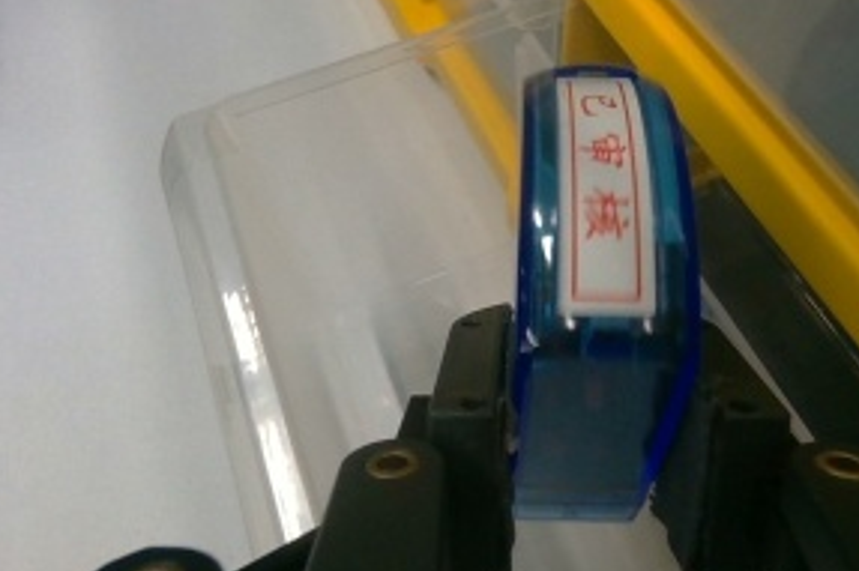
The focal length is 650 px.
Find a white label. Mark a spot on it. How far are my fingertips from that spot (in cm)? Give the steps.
Where the fingertips would meet: at (565, 363), depth ~ 11.2 cm
White label: at (606, 171), depth ~ 7.9 cm
Forward = object depth - fingertip depth = 7.9 - 11.2 = -3.3 cm
Right of the fingertips ~ 0.2 cm
Down from the fingertips ~ -2.5 cm
Distance = sqrt(forward**2 + right**2 + down**2) = sqrt((-3.3)**2 + 0.2**2 + (-2.5)**2) = 4.1 cm
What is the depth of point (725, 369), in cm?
8.5
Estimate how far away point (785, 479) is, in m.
0.072
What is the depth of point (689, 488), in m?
0.081
